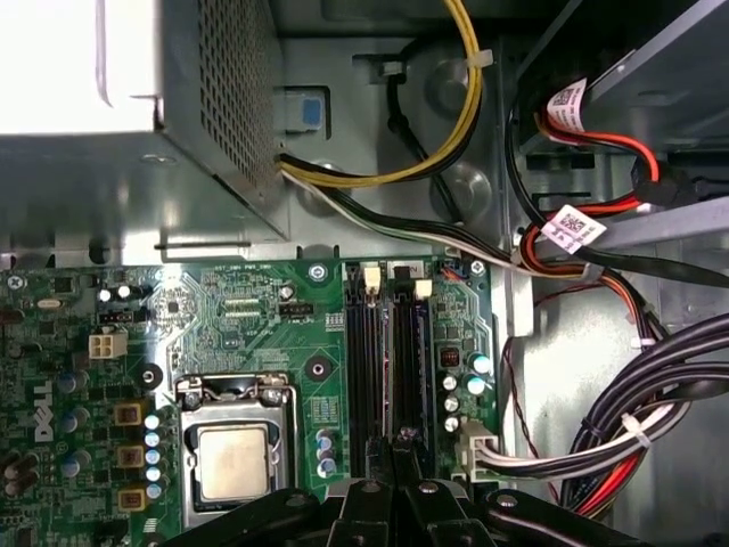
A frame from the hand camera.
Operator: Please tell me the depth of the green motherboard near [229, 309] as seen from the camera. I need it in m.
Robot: 0.202 metres
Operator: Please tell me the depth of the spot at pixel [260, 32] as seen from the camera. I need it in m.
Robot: 0.150 metres
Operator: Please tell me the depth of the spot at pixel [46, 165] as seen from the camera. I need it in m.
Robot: 0.076 metres
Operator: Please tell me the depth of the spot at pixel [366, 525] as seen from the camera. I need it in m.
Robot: 0.084 metres
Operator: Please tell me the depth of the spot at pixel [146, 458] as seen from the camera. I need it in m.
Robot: 0.191 metres
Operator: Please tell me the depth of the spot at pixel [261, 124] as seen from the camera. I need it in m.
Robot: 0.145 metres
